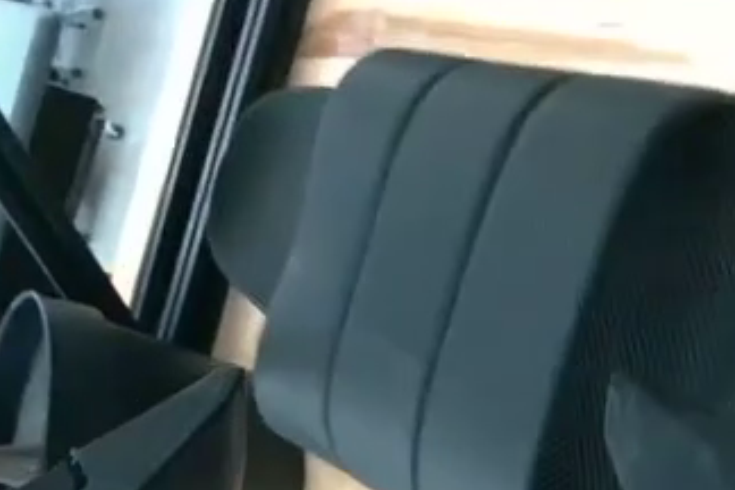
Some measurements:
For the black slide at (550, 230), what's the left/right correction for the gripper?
0.9 in right

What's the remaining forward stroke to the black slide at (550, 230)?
1.0 in

